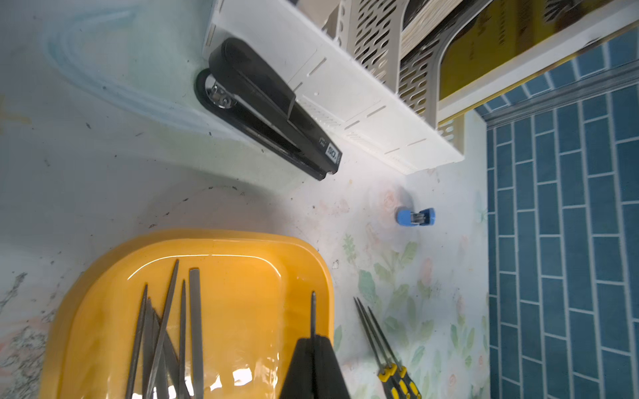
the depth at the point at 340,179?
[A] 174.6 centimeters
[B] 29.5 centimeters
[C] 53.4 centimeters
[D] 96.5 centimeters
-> [B]
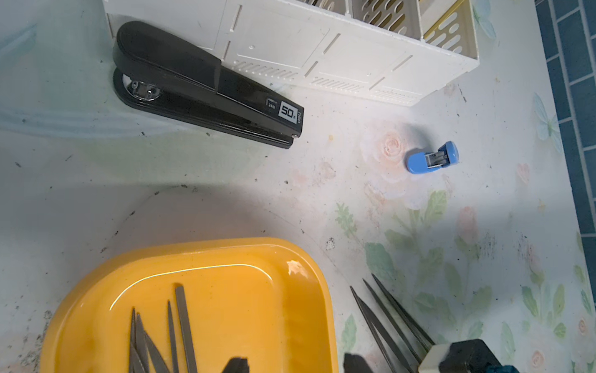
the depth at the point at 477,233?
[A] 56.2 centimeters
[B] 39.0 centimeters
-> [B]
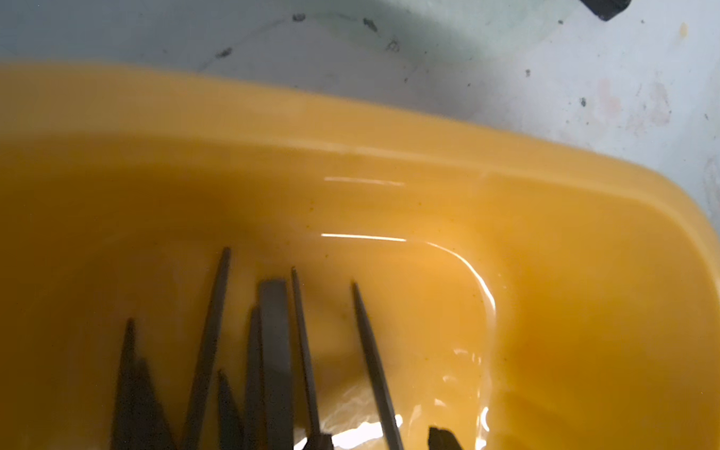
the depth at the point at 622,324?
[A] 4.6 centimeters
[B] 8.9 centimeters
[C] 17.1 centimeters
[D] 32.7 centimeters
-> [B]
